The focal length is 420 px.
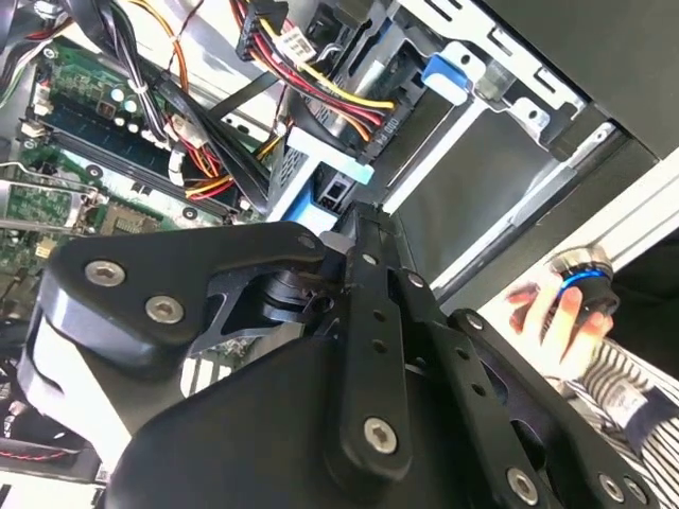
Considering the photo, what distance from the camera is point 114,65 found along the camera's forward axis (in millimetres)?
276

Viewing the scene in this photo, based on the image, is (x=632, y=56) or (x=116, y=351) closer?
(x=116, y=351)

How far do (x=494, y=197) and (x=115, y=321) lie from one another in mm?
192

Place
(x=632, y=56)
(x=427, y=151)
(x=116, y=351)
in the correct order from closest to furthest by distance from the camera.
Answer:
(x=116, y=351)
(x=632, y=56)
(x=427, y=151)

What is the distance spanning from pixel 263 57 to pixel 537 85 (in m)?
0.100

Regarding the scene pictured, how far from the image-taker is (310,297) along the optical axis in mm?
111

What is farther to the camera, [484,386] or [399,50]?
[399,50]

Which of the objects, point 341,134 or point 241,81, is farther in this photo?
point 241,81

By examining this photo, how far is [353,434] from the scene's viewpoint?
60mm

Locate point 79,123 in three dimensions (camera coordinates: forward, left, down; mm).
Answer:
(273, 169, -85)

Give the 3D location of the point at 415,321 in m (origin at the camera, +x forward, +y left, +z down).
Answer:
(0.106, -0.020, 0.017)

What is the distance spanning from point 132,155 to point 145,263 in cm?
23.7

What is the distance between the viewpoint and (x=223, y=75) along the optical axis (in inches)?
11.55

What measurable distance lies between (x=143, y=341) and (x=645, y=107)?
168mm

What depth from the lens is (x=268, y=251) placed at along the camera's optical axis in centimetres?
10.1

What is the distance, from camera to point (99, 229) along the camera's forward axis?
0.347 meters

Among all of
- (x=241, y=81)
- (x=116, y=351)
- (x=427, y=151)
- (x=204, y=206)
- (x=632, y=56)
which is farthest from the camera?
(x=204, y=206)

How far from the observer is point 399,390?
0.073m

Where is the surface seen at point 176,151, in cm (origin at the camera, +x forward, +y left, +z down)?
(24.7, 9.5, -6.0)

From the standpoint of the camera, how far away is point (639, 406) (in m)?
0.635

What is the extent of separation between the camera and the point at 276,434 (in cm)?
6.3

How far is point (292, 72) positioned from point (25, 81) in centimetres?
22.5

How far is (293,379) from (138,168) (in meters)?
0.255
